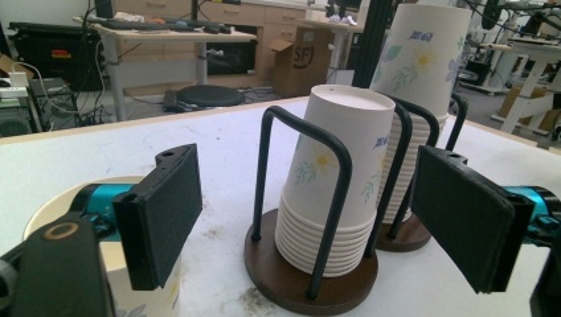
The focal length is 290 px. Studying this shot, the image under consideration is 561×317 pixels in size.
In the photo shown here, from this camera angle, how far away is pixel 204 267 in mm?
220

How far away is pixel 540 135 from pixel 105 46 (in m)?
3.68

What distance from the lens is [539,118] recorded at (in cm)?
279.0

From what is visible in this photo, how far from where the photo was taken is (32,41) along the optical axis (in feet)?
6.61

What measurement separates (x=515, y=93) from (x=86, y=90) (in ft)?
13.02

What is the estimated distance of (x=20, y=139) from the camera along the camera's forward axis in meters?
0.39

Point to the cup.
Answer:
(68, 204)

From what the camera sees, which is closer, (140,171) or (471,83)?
(140,171)

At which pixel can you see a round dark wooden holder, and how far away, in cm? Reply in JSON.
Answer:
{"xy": [291, 278], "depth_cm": 20.6}

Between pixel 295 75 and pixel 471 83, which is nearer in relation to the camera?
pixel 295 75

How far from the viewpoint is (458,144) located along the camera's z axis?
0.51 m

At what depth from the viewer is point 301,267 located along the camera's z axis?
0.21 m

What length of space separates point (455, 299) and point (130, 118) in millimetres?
2182

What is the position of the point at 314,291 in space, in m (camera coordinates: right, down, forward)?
(0.022, 0.087, 0.187)

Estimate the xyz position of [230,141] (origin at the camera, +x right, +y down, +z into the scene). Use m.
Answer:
(-0.073, -0.024, 0.420)

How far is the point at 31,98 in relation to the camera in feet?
4.02

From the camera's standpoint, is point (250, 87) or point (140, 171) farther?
point (250, 87)

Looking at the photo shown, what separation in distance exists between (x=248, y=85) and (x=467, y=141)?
105.86 inches

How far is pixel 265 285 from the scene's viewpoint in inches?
7.86
